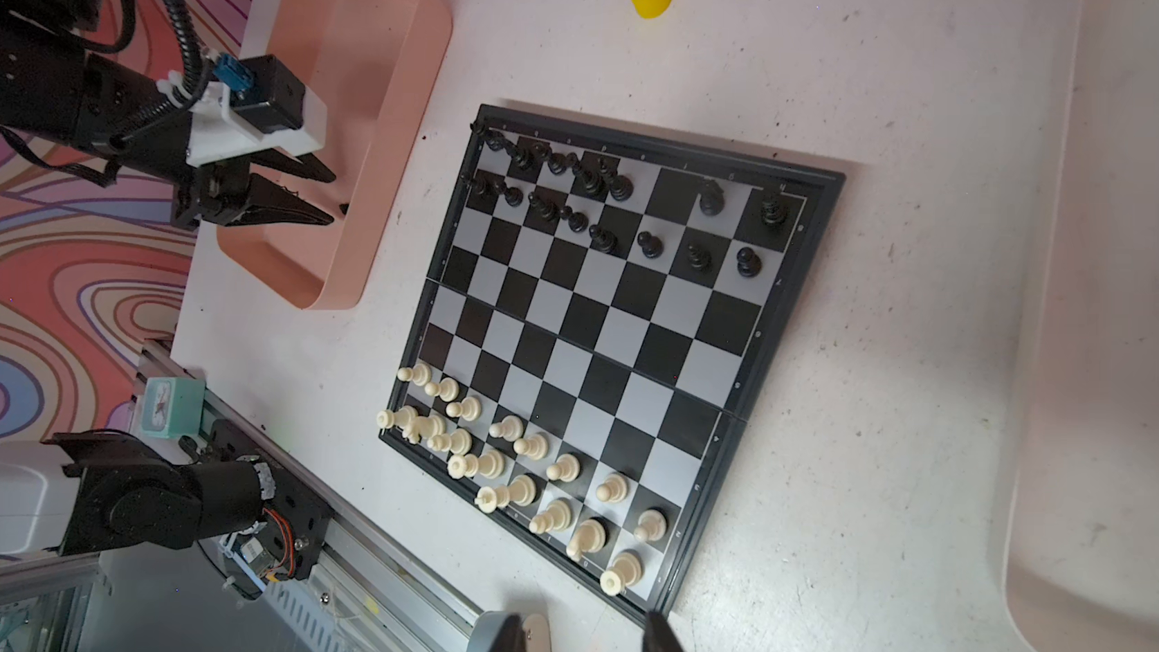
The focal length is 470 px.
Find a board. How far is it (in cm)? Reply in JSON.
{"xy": [618, 347], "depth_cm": 28.1}
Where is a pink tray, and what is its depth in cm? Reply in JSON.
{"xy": [360, 36], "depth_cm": 43.4}
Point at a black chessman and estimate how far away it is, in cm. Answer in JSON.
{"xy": [710, 192], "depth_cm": 25.3}
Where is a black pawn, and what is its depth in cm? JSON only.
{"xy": [747, 261], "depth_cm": 23.7}
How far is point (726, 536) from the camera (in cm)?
26.7
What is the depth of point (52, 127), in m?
0.275
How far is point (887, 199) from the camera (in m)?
0.239
